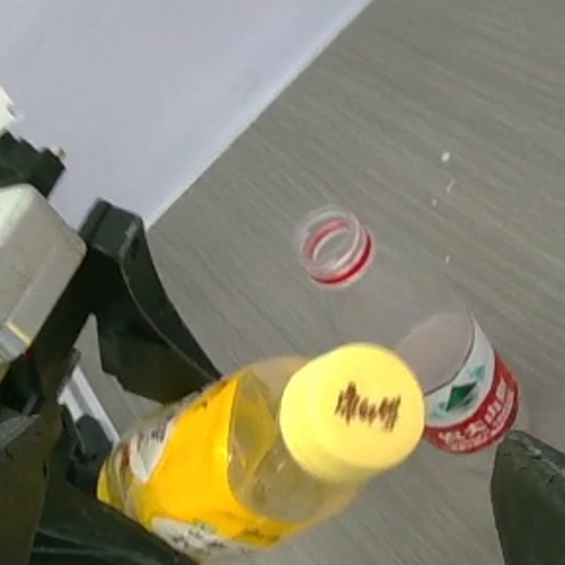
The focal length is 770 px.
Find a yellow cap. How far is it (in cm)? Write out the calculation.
Location: (350, 407)
Edges: (285, 445), (416, 383)
Size in pixels = sqrt((416 - 285)^2 + (445 - 383)^2) = 145 px
True size: about 3.3 cm
Distance from the camera = focal length * true size / size in pixels = 770 * 3.3 / 145 = 17.5 cm
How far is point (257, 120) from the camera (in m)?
0.749
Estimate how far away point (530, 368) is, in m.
0.486
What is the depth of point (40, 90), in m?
0.702
